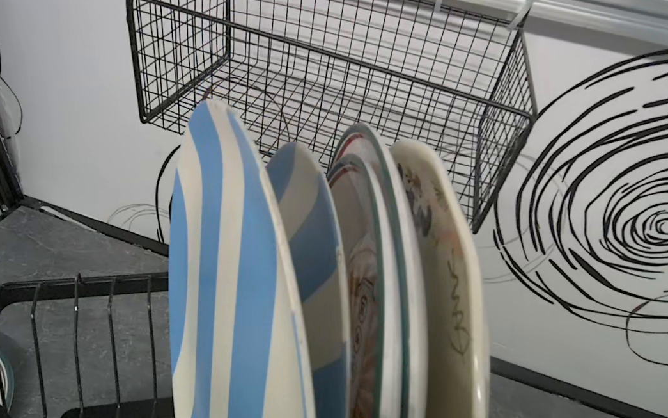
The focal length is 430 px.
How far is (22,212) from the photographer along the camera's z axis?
0.657 meters

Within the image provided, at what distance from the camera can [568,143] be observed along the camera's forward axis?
44.6 centimetres

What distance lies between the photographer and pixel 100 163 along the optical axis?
0.643 meters

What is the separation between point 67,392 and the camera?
466 millimetres

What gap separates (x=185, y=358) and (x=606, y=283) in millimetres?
509

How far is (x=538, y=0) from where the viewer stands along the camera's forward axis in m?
0.355

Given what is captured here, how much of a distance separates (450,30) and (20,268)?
61.7 centimetres

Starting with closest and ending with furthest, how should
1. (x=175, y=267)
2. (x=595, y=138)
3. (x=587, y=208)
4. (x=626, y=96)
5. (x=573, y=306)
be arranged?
(x=175, y=267), (x=626, y=96), (x=595, y=138), (x=587, y=208), (x=573, y=306)

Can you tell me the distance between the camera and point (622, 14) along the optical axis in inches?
13.84

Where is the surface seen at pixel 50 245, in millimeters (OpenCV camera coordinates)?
(-425, 52, 619)

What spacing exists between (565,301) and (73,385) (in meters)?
0.600

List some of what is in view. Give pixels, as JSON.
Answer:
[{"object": "orange-patterned plate", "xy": [365, 321]}, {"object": "blue-and-cream striped plate", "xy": [228, 355]}]

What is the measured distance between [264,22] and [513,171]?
296 millimetres

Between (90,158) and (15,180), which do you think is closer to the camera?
(90,158)

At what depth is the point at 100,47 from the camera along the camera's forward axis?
53.8cm

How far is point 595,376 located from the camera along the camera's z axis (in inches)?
22.97

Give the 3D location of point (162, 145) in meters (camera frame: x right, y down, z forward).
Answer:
(-0.242, -0.081, 0.596)

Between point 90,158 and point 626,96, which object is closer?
point 626,96
